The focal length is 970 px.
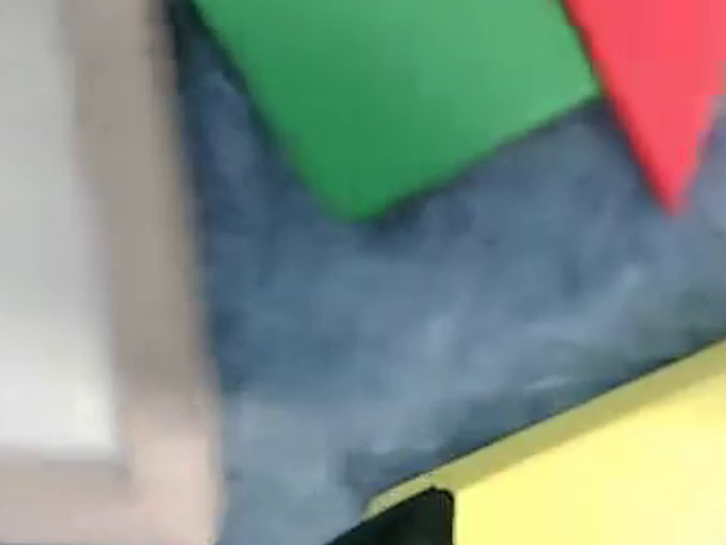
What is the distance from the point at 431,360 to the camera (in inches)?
5.21

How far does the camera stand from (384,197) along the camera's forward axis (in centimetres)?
11.5

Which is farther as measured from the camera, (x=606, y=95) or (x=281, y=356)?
(x=281, y=356)

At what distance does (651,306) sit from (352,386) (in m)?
0.043

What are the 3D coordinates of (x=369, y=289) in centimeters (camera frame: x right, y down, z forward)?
(0.1, 0.2, 13.0)

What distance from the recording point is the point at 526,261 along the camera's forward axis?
12.5cm

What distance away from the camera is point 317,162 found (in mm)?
115

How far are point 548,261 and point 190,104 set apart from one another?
4.8 centimetres

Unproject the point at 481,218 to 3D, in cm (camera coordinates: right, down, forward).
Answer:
(1.5, -0.7, 12.3)

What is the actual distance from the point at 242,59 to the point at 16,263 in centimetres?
4.4

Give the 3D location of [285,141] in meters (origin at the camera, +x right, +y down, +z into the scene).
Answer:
(-0.009, -0.015, 0.115)

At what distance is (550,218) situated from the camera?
12.2 cm

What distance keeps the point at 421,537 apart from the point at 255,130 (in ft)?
0.175

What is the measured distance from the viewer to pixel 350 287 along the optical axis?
13.0 cm

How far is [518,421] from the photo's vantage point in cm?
13.4

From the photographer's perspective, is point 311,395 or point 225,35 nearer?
point 225,35

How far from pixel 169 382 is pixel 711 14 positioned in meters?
0.080

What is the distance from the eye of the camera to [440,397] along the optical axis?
0.134m

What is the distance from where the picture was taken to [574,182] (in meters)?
0.120

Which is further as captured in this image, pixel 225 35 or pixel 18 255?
pixel 18 255

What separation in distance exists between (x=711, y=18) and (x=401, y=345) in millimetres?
58
